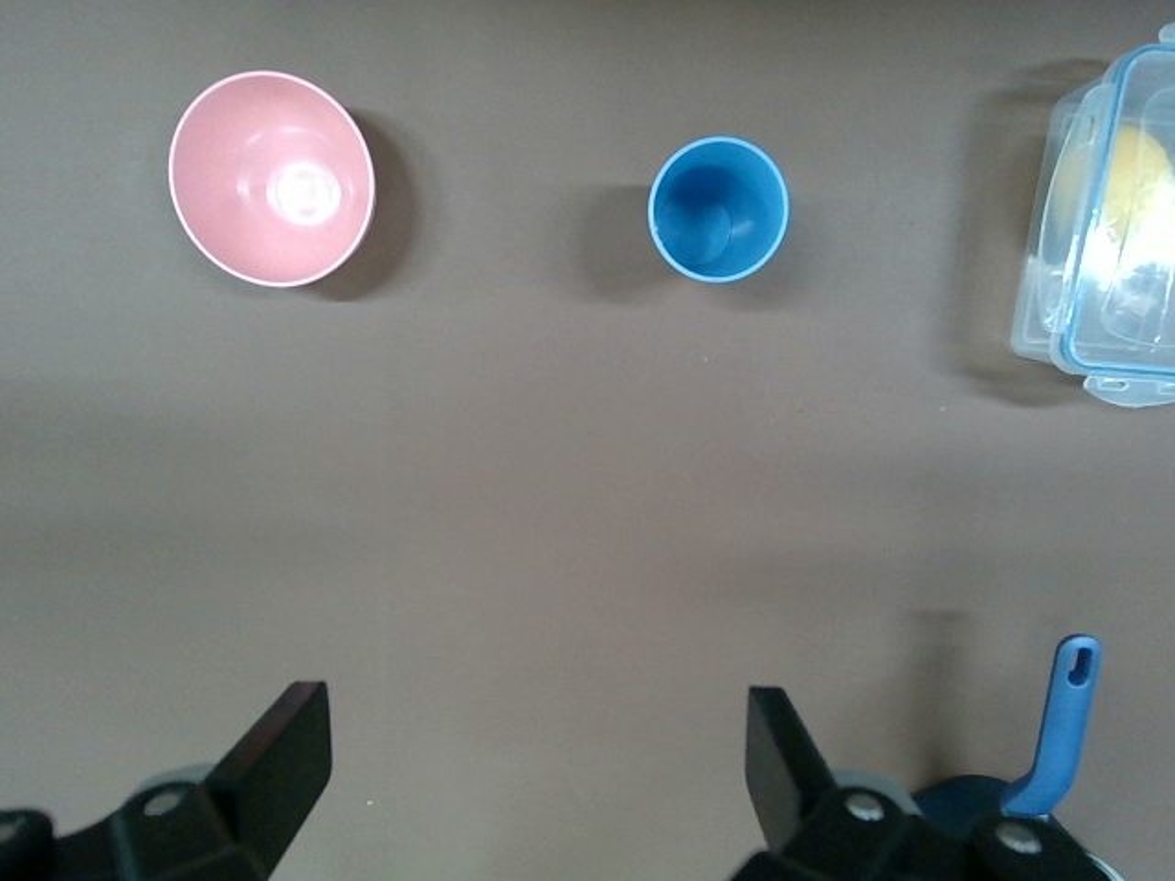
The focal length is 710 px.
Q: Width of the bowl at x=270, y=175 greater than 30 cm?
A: No
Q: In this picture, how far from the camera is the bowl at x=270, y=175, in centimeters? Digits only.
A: 50.2
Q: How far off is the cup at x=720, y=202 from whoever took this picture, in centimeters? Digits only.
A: 50.5
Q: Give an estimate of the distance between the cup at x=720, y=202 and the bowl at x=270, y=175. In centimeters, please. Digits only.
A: 32.1
